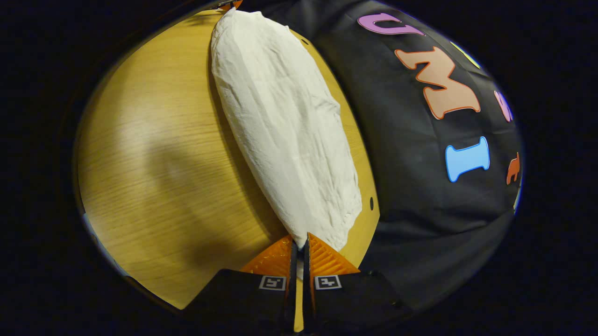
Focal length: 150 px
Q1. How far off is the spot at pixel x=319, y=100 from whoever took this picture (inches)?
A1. 12 inches

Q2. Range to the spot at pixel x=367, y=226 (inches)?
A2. 17 inches

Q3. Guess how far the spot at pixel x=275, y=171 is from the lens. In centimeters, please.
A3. 13 centimeters

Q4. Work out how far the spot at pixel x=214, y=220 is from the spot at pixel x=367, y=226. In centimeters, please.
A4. 48 centimeters

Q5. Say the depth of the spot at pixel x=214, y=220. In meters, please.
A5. 0.10 meters

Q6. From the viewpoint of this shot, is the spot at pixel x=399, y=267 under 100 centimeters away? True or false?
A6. true

